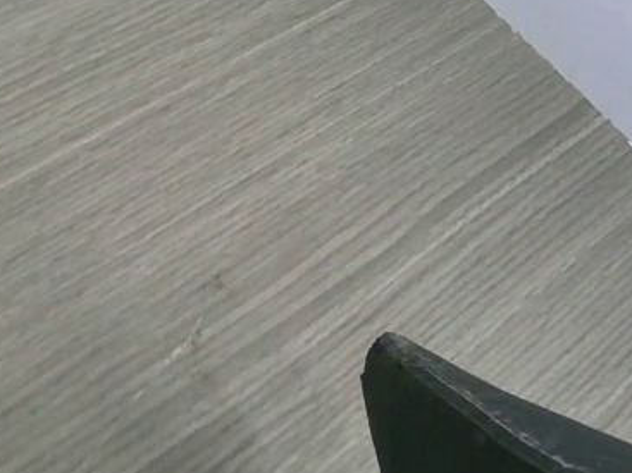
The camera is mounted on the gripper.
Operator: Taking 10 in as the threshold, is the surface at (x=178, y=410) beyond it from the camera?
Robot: No.
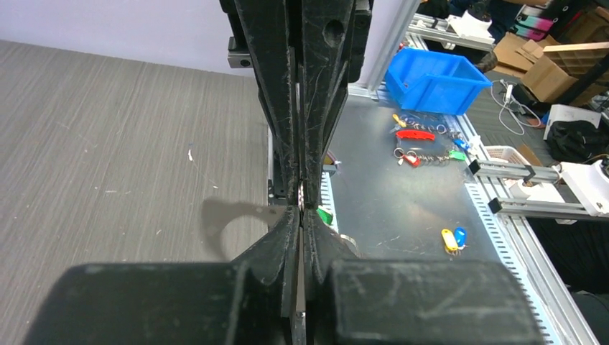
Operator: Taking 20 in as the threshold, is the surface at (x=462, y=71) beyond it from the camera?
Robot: Yes.
